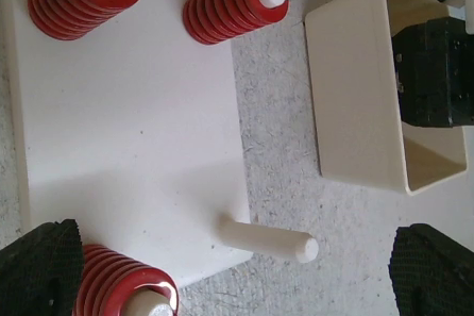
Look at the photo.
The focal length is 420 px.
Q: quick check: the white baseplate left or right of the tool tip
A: Left.
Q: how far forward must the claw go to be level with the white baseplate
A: About 0.11 m.
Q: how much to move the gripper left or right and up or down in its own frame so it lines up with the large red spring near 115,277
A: Left 0.04 m, then down 0.04 m.
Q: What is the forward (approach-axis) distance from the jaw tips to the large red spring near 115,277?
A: About 0.03 m.
